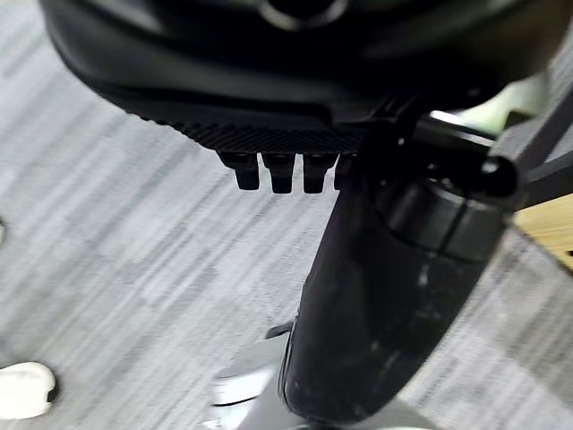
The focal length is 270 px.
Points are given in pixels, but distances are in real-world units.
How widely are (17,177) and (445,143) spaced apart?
0.96 meters

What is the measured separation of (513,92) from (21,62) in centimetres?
114.5

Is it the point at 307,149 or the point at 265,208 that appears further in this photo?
the point at 265,208

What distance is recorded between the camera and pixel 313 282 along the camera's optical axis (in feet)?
0.24

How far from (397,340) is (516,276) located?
67.7cm

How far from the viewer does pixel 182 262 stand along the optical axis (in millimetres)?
610

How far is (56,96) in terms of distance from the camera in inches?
27.81

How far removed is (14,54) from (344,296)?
1173 millimetres

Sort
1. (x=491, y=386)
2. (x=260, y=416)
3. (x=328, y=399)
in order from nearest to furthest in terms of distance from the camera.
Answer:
1. (x=328, y=399)
2. (x=260, y=416)
3. (x=491, y=386)

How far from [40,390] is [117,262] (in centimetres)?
31.2

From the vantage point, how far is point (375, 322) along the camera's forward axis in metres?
0.06

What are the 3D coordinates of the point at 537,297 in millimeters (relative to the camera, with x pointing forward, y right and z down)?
(562, 496, 151)

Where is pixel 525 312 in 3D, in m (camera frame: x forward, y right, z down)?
(0.558, 0.467, 0.180)

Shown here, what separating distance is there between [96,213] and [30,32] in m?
0.61

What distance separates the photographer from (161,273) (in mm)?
607

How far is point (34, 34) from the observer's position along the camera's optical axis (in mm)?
752

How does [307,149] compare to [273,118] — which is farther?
[307,149]

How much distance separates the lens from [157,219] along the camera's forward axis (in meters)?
0.63

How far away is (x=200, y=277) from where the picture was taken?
1.975 ft

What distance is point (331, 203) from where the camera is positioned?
0.62m

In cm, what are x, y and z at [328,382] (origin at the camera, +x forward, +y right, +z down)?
(7.8, 0.8, 4.5)

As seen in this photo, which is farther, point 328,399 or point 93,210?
point 93,210

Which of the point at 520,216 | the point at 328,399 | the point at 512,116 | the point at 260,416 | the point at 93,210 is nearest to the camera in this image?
the point at 512,116
